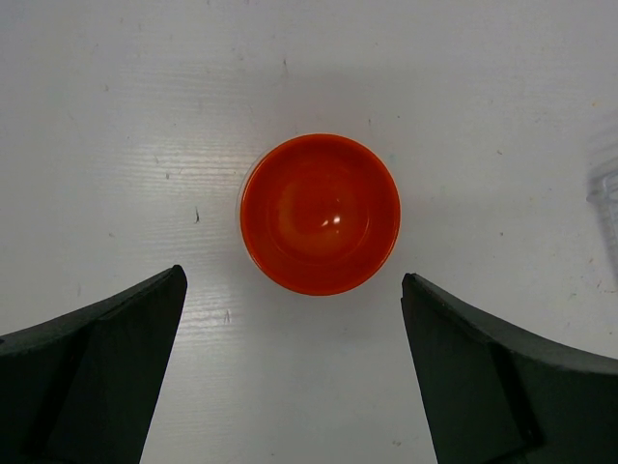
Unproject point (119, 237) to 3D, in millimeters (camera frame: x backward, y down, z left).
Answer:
(-302, 2, 151)

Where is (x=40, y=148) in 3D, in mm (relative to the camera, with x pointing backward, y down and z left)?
(-287, -66, 206)

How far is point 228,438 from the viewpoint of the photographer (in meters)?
0.333

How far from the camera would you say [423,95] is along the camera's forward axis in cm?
32.7

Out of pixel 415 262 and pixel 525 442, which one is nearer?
pixel 525 442

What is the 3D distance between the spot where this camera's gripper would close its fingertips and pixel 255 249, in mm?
112

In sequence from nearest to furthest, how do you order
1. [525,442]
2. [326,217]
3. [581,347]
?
[525,442] → [326,217] → [581,347]

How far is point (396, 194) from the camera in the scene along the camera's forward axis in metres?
0.264

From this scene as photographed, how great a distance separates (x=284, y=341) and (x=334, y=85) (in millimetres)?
223

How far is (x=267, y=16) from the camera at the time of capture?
30.2 cm

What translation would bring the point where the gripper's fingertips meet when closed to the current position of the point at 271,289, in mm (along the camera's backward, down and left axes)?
(-176, 30, 25)

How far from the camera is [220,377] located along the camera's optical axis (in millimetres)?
326

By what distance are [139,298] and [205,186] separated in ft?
0.683

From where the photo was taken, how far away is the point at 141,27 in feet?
0.949

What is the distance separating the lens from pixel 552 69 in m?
0.342

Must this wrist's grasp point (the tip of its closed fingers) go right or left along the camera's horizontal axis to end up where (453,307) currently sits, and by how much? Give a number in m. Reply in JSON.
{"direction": "right", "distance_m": 0.046}

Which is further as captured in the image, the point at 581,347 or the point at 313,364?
the point at 581,347

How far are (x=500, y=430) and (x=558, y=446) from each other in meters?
0.014

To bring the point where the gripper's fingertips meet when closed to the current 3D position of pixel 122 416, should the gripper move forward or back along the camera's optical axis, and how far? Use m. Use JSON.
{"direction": "back", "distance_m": 0.048}

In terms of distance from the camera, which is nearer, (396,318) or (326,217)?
(326,217)

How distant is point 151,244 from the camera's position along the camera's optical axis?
30.6cm

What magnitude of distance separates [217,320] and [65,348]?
0.818 ft

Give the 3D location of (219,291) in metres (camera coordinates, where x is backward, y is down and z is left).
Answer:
(-0.318, 0.048, 0.074)

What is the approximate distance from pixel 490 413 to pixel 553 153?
35.4 cm

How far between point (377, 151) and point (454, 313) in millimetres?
245

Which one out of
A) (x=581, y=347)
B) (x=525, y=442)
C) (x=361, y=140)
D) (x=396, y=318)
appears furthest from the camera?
(x=581, y=347)

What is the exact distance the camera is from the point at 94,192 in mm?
296
